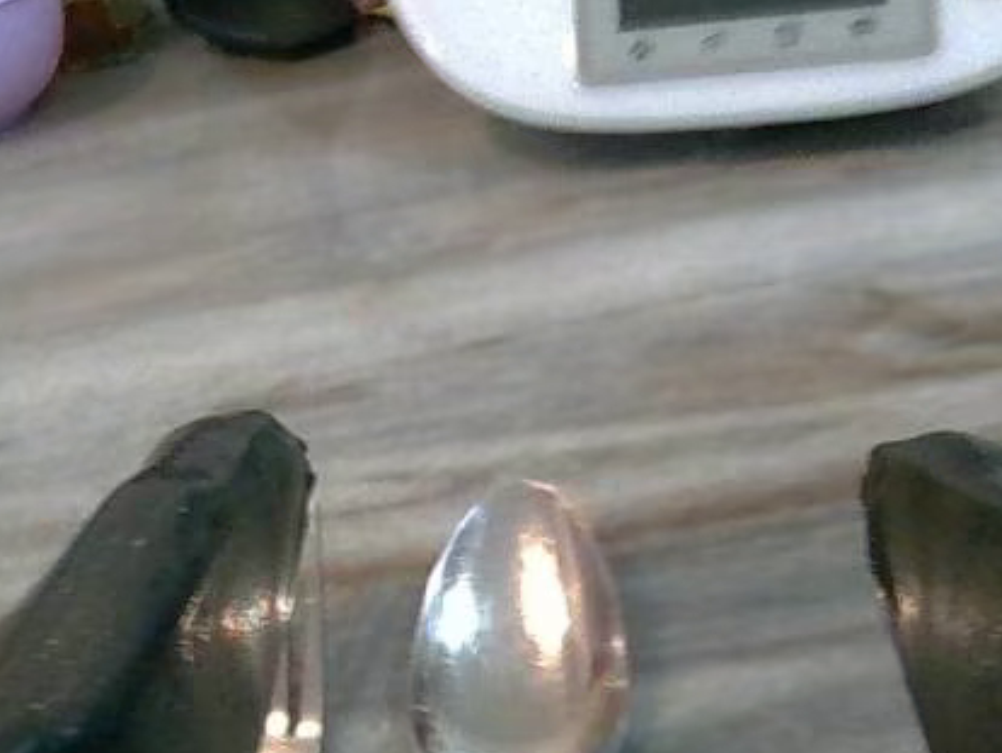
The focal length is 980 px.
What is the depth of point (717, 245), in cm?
30.3
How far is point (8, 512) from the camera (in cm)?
24.9
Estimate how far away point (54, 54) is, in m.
0.493
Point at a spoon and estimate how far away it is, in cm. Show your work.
Pixel: (521, 676)
Edge pixels: (412, 732), (623, 732)
Size in pixels = 623 - 412 = 211 px
Physical size ≈ 3.6 cm
Distance from the camera = focal length * physical size / size in pixels = 980 * 3.6 / 211 = 16.7 cm
